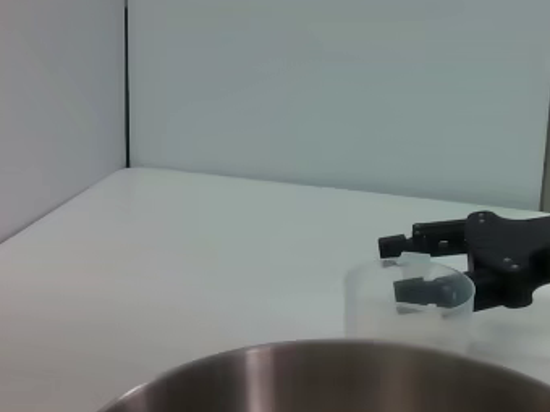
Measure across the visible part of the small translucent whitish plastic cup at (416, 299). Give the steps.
Real size ≈ 6.9 cm
Edges: (345, 290), (473, 307)
Size in pixels = sqrt((473 - 345)^2 + (307 - 290)^2) = 129 px
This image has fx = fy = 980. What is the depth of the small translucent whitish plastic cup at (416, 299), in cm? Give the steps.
Depth = focal length * real size / size in pixels = 980 * 6.9 / 129 = 52.4 cm
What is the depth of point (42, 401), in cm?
54.9
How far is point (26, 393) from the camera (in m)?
0.556
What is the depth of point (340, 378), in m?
0.417
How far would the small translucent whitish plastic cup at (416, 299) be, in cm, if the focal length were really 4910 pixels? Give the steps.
Depth = focal length * real size / size in pixels = 4910 * 6.9 / 129 = 262.6 cm
